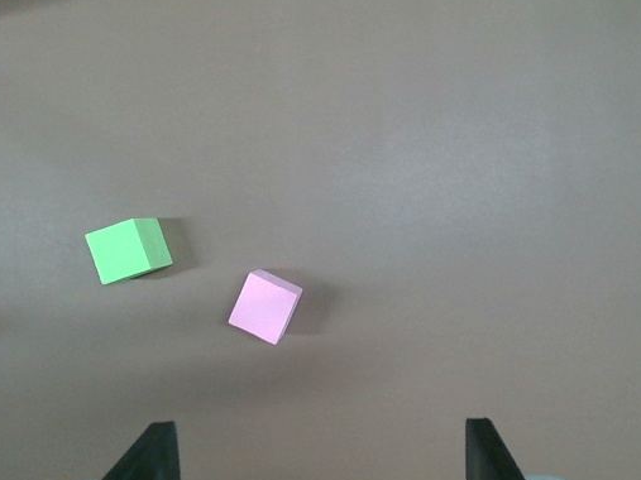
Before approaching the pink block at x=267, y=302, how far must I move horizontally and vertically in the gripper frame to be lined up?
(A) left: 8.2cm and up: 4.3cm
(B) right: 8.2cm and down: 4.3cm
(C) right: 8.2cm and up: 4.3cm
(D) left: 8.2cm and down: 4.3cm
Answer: D
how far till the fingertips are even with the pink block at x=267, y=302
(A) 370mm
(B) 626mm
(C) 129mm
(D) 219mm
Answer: A
